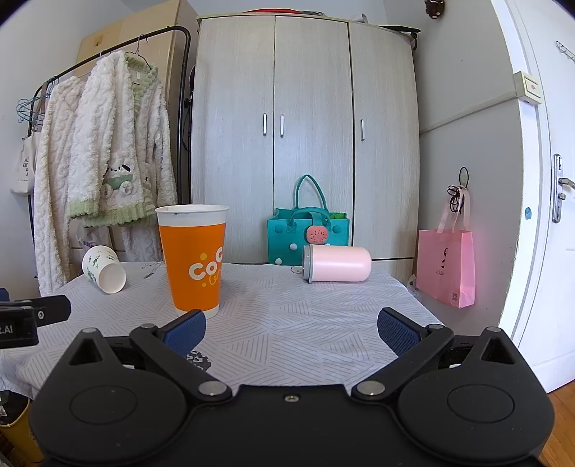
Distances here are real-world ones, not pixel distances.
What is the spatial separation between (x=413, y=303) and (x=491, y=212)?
1.999 ft

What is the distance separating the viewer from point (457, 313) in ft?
2.81

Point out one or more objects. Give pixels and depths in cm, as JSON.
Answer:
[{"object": "pink cup", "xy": [337, 263], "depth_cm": 43.1}]

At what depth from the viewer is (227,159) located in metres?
1.05

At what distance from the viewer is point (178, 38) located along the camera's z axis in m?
1.00

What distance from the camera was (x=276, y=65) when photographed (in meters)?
0.97

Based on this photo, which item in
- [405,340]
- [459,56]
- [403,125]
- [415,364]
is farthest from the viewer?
[403,125]

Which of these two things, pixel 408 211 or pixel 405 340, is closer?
pixel 405 340

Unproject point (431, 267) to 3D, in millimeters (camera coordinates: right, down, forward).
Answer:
(564, 62, 960)

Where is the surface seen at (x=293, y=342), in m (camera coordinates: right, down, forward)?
(0.004, 0.096, 0.272)

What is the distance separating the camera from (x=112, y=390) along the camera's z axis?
0.157 ft

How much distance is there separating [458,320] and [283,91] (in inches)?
46.01

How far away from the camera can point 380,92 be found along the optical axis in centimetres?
103.7

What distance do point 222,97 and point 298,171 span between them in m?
0.47

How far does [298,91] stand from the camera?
39.69 inches

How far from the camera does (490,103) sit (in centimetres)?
59.9

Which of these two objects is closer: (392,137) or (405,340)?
(405,340)

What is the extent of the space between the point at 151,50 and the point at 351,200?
126.8 cm
